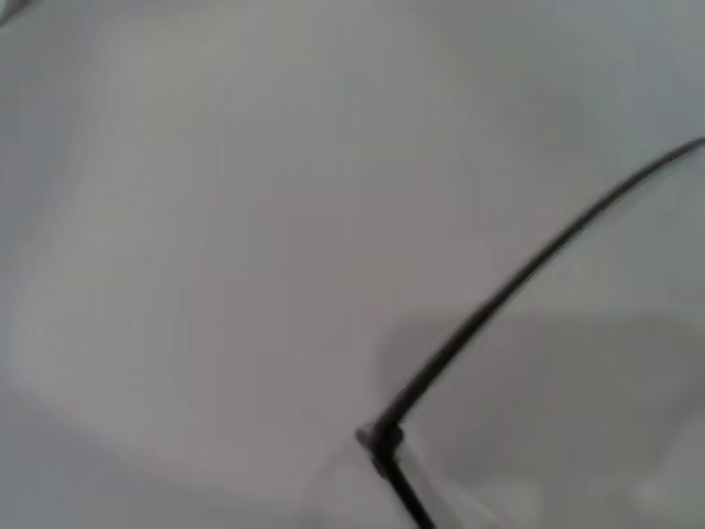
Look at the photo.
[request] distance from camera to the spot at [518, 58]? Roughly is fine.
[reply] 19 cm
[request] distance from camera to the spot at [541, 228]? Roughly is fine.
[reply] 20 cm
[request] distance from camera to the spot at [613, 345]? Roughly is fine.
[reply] 21 cm
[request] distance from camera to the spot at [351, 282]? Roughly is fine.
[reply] 19 cm
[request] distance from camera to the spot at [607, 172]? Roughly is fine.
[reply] 20 cm
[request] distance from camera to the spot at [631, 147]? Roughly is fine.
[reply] 20 cm
